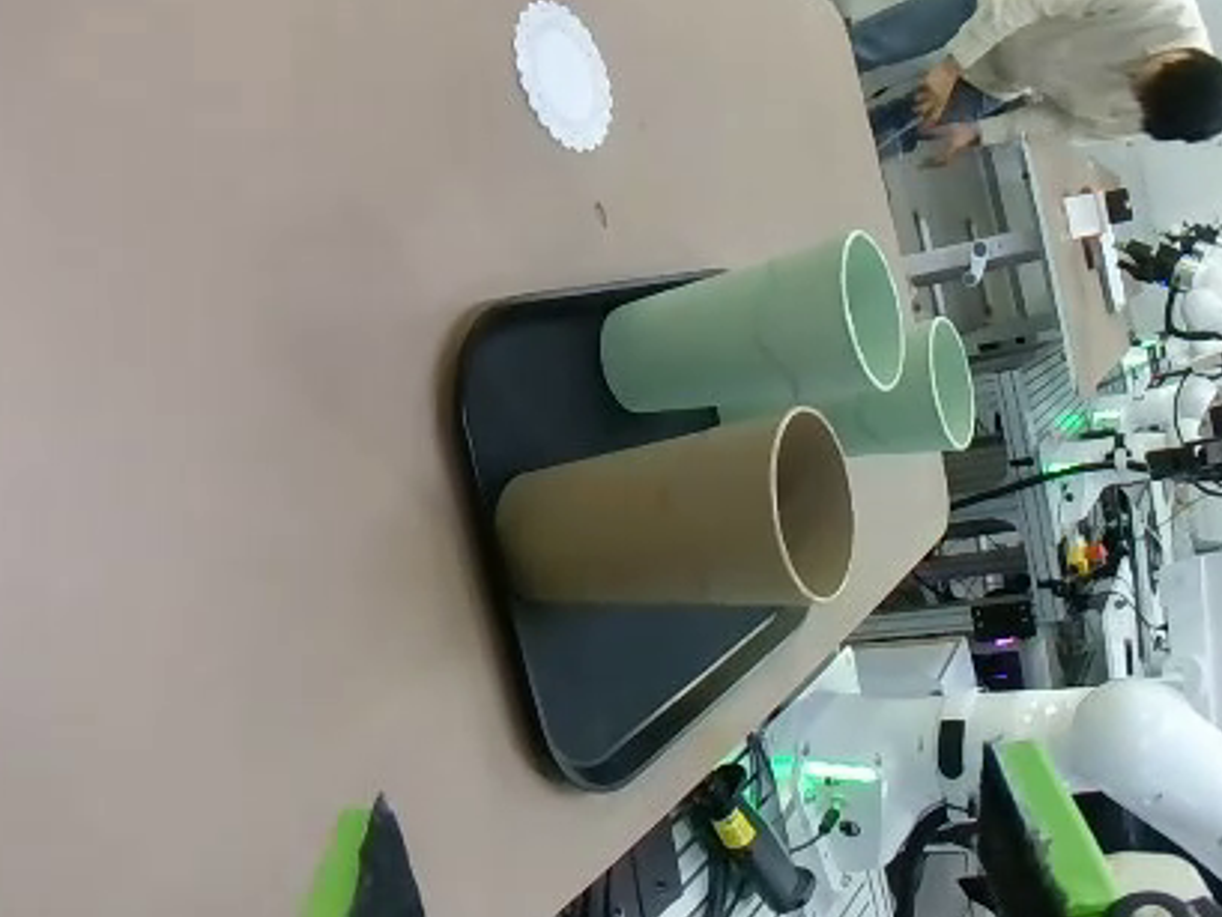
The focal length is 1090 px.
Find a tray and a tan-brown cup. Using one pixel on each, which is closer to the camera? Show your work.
Tray: pixel (616, 679), depth ≈ 58.3 cm
Tan-brown cup: pixel (730, 515), depth ≈ 44.0 cm
Depths: 44.0 < 58.3
Answer: tan-brown cup
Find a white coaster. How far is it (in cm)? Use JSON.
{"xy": [557, 55], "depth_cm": 63.3}
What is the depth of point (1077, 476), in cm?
241.8
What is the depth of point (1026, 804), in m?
0.109
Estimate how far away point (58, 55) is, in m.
0.340
